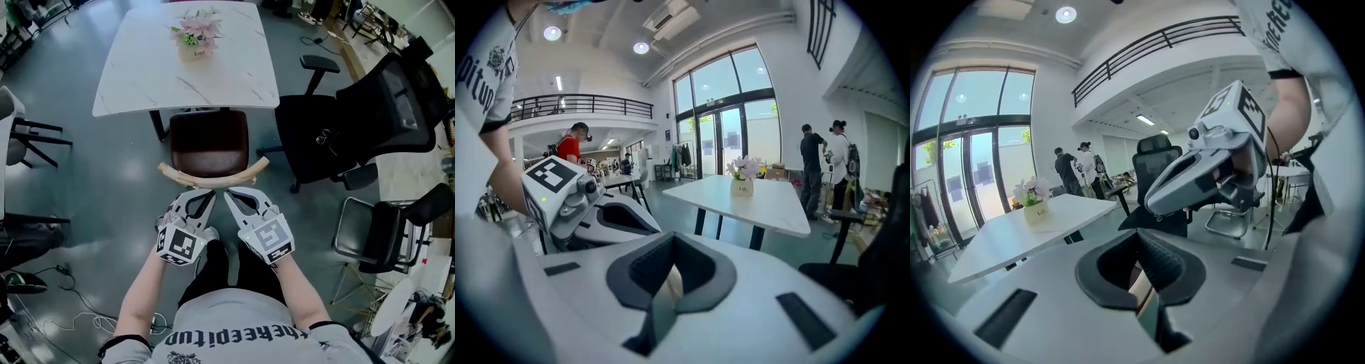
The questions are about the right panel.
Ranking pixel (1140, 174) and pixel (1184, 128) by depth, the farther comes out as pixel (1184, 128).
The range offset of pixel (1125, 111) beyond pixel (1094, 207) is 8.5 ft.
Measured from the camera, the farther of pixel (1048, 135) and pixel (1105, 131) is pixel (1105, 131).
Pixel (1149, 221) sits 2.7 ft from the camera.
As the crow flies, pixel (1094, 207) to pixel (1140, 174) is 2.3 ft.
